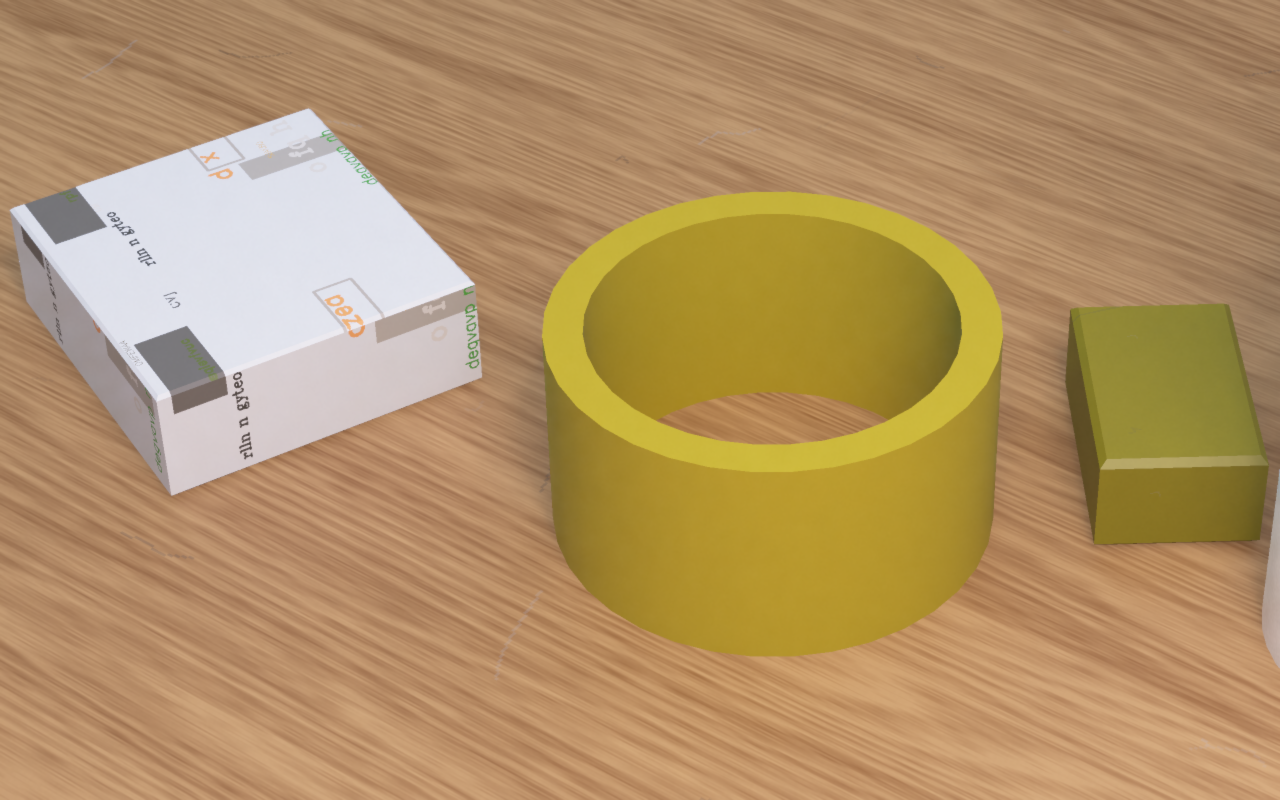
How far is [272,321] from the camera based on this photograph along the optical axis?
2.233ft

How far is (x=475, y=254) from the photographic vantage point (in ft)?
2.440

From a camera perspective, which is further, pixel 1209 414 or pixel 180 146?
pixel 180 146

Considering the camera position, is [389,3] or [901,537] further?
[389,3]

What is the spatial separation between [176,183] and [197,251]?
0.027 meters

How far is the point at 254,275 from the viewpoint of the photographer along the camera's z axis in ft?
2.276

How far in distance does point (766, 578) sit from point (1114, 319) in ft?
0.357

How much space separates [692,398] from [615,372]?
0.095 feet

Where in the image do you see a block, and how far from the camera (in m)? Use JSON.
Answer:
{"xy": [1165, 425], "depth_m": 0.652}

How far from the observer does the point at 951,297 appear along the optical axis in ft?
2.128

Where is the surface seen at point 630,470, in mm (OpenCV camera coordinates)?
(-2, 14, 618)

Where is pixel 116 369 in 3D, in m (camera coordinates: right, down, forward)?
(-0.112, -0.007, 0.682)

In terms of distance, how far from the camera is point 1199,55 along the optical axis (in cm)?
80.1

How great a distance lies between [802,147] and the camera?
77.4 cm

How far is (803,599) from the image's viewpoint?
626 mm

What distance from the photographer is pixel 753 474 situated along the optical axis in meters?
0.606

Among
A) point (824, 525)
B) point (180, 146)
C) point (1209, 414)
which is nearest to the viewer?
point (824, 525)

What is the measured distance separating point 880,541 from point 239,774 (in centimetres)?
13.2
